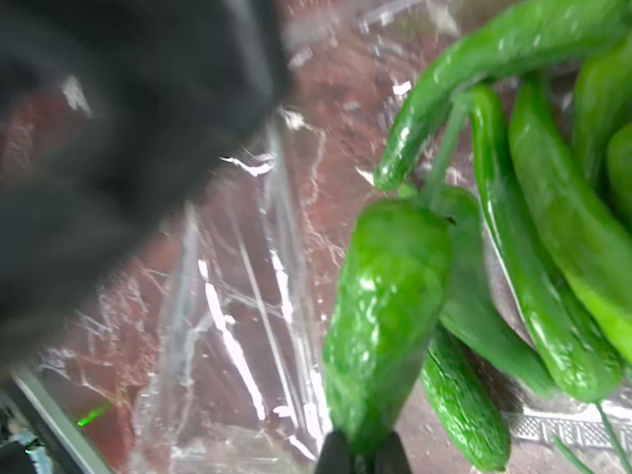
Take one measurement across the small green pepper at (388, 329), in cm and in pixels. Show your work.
Real size ≈ 2.3 cm
Edges: (332, 313), (428, 342)
Size in pixels = √((428 − 332)² + (342 − 313)²) = 100 px
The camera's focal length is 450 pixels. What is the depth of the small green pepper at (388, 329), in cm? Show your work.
Depth = focal length × real size / size in pixels = 450 × 2.3 / 100 = 10.3 cm
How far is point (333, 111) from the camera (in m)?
0.21
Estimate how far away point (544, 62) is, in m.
0.14
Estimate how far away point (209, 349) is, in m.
0.27
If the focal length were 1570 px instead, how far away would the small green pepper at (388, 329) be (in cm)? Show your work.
Depth = focal length × real size / size in pixels = 1570 × 2.3 / 100 = 36.1 cm
